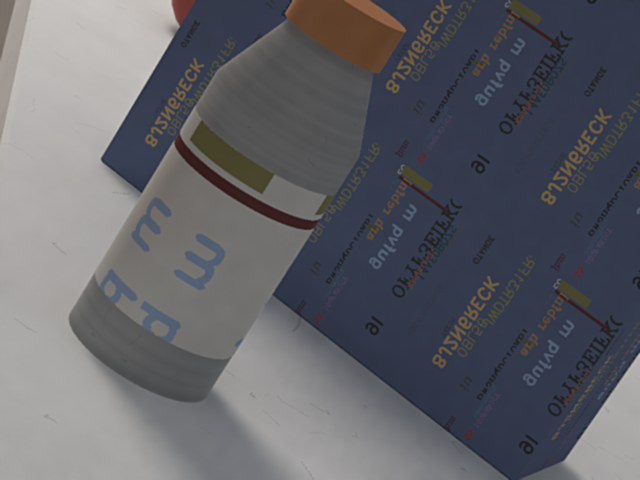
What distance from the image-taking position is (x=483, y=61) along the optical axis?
0.625 metres

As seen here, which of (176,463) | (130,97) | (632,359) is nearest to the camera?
(176,463)

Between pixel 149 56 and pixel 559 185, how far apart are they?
12.44 inches

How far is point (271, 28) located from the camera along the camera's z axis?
2.150ft

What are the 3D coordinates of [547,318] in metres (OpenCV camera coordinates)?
(0.074, 0.026, 0.617)

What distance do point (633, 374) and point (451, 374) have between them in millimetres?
255

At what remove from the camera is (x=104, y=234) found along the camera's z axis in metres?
0.612

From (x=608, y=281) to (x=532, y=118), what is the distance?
0.059 m

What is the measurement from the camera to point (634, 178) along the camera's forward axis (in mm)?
605

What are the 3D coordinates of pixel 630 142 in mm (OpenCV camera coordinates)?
(99, -31, 606)

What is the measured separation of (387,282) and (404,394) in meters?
0.038

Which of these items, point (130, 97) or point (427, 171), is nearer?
point (427, 171)

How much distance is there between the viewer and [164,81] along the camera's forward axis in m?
0.672

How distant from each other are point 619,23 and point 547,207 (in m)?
0.063

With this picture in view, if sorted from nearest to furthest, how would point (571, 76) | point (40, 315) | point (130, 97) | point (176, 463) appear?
point (176, 463), point (40, 315), point (571, 76), point (130, 97)

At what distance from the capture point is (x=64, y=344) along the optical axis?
509mm

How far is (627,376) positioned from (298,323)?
0.257 metres

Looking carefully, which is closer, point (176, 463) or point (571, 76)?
point (176, 463)

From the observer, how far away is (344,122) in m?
0.501

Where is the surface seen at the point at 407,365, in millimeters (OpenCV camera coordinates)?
(29, 42, 637)

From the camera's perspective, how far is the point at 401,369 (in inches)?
25.10

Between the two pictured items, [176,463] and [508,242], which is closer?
[176,463]

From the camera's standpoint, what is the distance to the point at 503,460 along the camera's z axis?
2.046 feet
